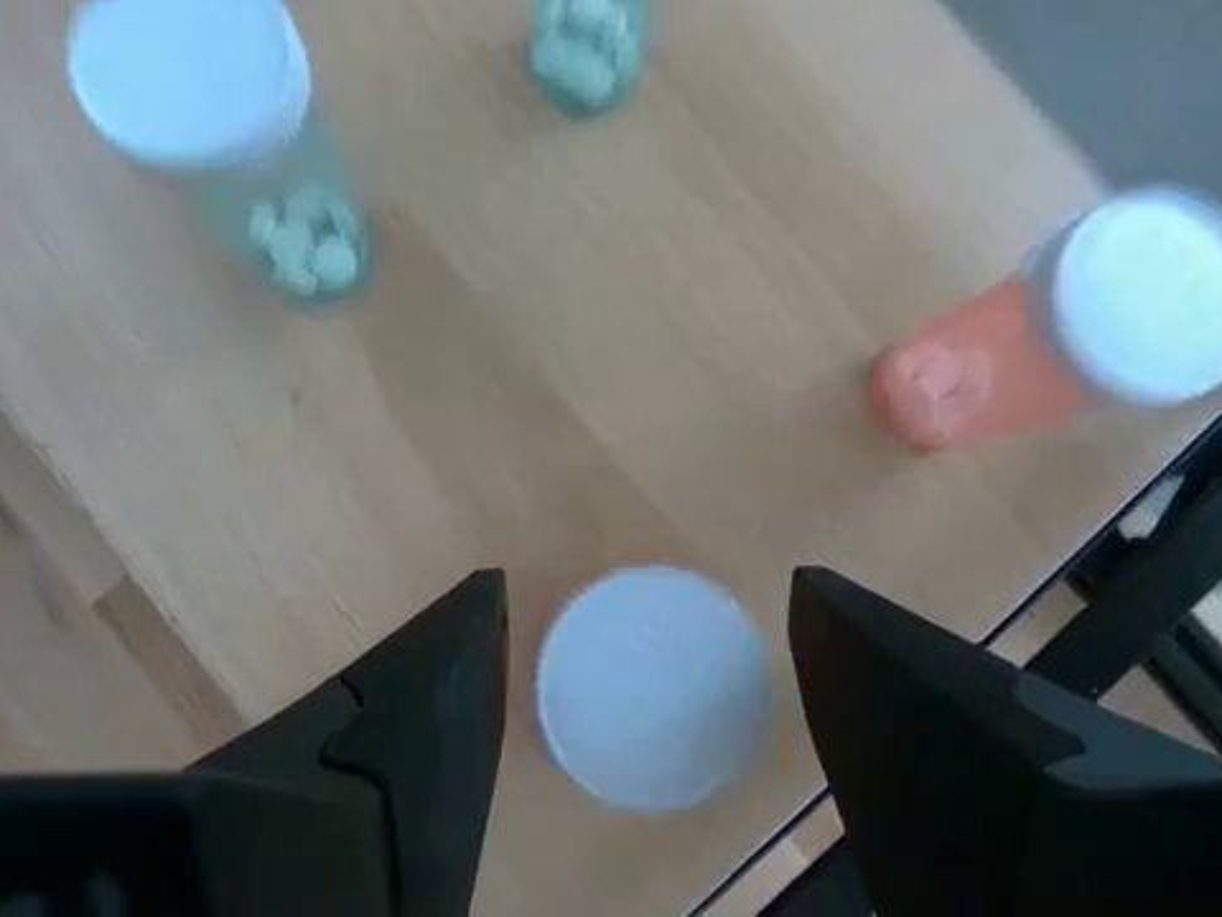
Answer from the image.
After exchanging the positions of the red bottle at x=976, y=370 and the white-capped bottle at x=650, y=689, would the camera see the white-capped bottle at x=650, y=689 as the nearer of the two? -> No.
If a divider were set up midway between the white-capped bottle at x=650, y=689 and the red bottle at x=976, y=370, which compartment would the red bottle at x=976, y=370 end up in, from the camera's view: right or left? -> Right.
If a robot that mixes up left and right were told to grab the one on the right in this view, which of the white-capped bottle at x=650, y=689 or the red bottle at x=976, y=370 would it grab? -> The white-capped bottle.
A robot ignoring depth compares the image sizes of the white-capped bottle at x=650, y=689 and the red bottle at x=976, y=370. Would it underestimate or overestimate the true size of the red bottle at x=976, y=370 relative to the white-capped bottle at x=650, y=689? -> Underestimate.
